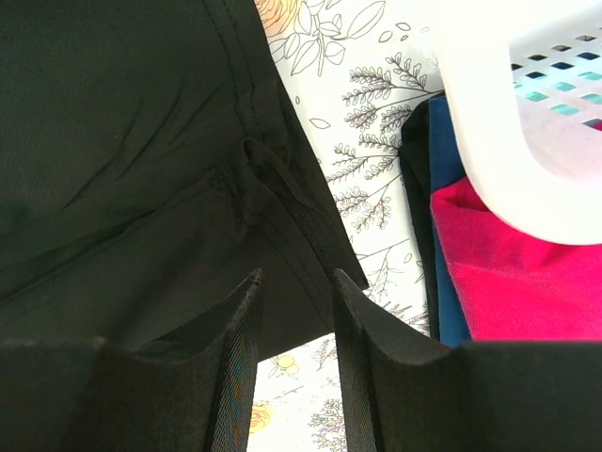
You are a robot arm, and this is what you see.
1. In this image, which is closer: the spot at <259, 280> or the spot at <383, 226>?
the spot at <259, 280>
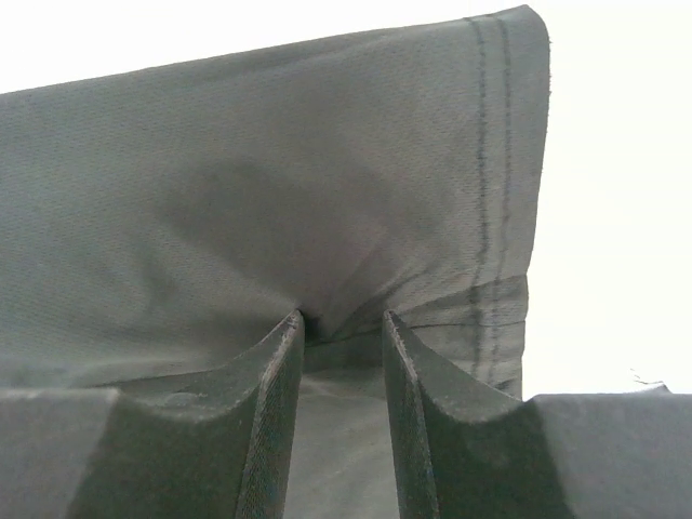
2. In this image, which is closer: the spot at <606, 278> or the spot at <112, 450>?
the spot at <112, 450>
